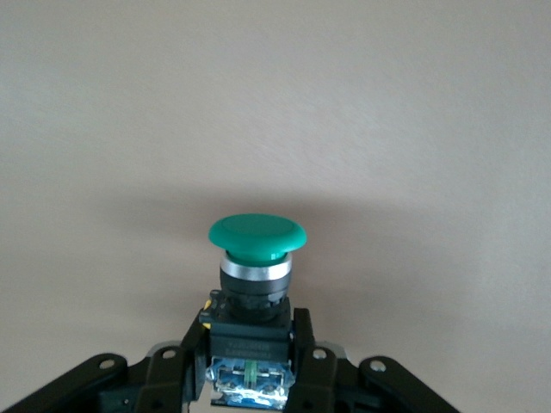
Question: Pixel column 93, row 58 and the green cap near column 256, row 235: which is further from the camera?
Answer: Pixel column 93, row 58

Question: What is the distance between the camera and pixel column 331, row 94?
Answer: Approx. 205 millimetres

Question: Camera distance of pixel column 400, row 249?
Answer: Approx. 212 millimetres

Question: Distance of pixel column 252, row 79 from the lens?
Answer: Approx. 208 millimetres

